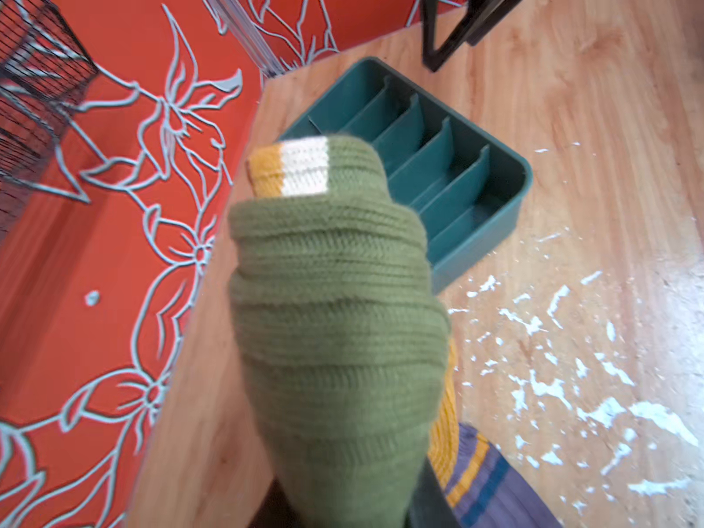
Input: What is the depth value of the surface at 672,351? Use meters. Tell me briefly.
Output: Relative to the camera, the surface at 672,351 sits at a depth of 0.244 m.
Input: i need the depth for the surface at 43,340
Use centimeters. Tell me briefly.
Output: Relative to the camera, the surface at 43,340 sits at a depth of 37.6 cm.
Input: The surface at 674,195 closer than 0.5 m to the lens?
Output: yes
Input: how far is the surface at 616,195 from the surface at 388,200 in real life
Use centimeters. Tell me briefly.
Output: The distance separating the surface at 388,200 and the surface at 616,195 is roughly 34.9 cm.
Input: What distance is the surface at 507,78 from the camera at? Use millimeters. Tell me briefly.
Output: From the lens, the surface at 507,78 is about 396 mm away.
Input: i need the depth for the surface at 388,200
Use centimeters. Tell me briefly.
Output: From where the picture was taken, the surface at 388,200 is about 6.5 cm away.
